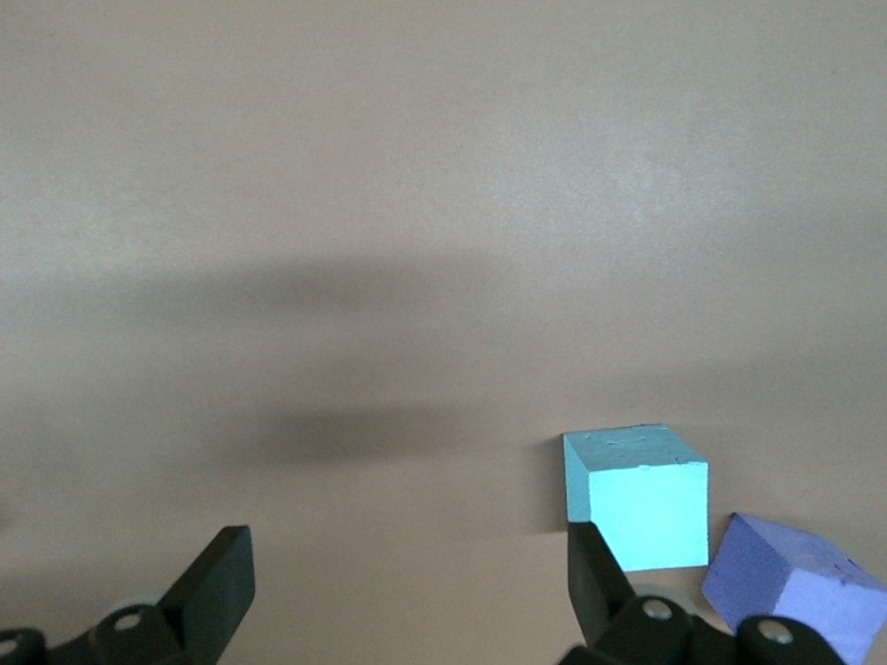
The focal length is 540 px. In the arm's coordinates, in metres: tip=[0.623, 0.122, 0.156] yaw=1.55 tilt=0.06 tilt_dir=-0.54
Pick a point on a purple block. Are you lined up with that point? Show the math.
Purple block: pixel (798, 588)
Where the gripper would land: (433, 390)
Offset right in the picture ≈ 0.199 m
Offset up in the picture ≈ -0.099 m
Picture right, in the arm's axes = (cos(yaw), sin(yaw)) = (cos(1.55), sin(1.55)) = (0.021, 1.000)
Picture up, in the arm's axes = (-sin(yaw), cos(yaw)) = (-1.000, 0.021)
Move = offset right * picture right + offset up * picture up = 0.199 * (0.021, 1.000) + (-0.099) * (-1.000, 0.021) = (0.103, 0.197) m
Goal = tip + move = (0.623, 0.122) + (0.103, 0.197) = (0.726, 0.319) m
Distance to move = sqrt(0.103^2 + 0.197^2) = 0.222 m
Lined up (within 0.02 m)? 0.222 >= 0.02, so no
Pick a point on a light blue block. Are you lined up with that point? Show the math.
Light blue block: pixel (636, 495)
Where the gripper would land: (433, 390)
Offset right in the picture ≈ 0.107 m
Offset up in the picture ≈ -0.043 m
Picture right, in the arm's axes = (cos(yaw), sin(yaw)) = (cos(1.55), sin(1.55)) = (0.021, 1.000)
Picture up, in the arm's axes = (-sin(yaw), cos(yaw)) = (-1.000, 0.021)
Move = offset right * picture right + offset up * picture up = 0.107 * (0.021, 1.000) + (-0.043) * (-1.000, 0.021) = (0.045, 0.106) m
Goal = tip + move = (0.623, 0.122) + (0.045, 0.106) = (0.668, 0.228) m
Distance to move = sqrt(0.045^2 + 0.106^2) = 0.115 m
Lined up (within 0.02 m)? 0.115 >= 0.02, so no
